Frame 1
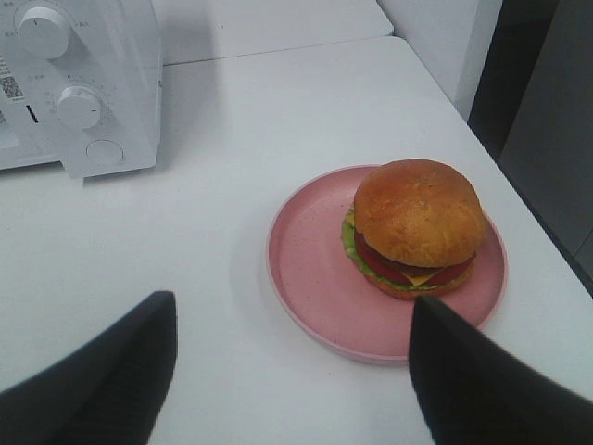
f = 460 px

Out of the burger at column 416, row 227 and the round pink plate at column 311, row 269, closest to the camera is the burger.
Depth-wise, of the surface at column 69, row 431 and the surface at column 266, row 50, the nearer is the surface at column 69, row 431.
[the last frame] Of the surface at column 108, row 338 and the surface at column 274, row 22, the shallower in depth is the surface at column 108, row 338.
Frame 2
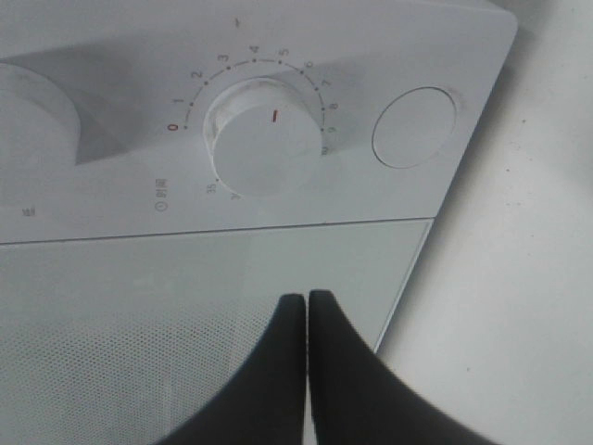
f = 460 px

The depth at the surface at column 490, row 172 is 199 mm.
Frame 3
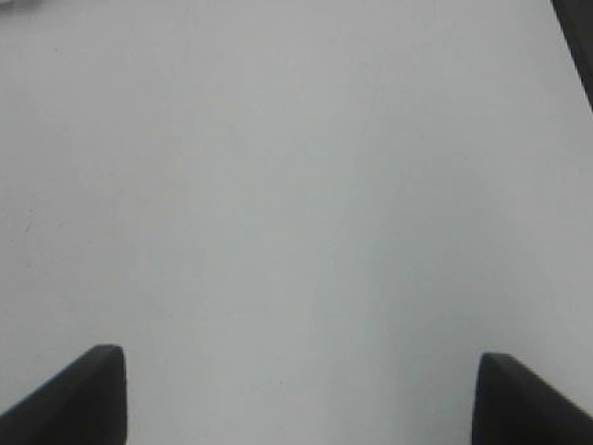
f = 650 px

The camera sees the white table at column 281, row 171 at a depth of 388 mm.
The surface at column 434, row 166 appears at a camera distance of 396 mm.
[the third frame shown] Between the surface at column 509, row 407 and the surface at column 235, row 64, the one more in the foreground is the surface at column 509, row 407.
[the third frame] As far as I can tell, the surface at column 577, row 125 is 413 mm from the camera.
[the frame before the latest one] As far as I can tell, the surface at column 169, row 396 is 229 mm from the camera.
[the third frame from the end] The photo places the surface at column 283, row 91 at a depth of 619 mm.
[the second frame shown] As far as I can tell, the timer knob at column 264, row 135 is 140 mm from the camera.
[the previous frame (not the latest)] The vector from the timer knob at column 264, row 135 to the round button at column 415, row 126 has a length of 65 mm.
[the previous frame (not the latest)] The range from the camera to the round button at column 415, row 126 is 175 mm.
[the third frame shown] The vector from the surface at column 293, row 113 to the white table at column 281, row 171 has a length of 40 mm.
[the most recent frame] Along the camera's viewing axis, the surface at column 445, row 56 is 426 mm out.
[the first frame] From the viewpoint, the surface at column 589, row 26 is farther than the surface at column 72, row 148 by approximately 552 mm.
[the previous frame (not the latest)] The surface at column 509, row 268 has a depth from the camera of 188 mm.
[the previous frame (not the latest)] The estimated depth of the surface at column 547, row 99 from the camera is 173 mm.
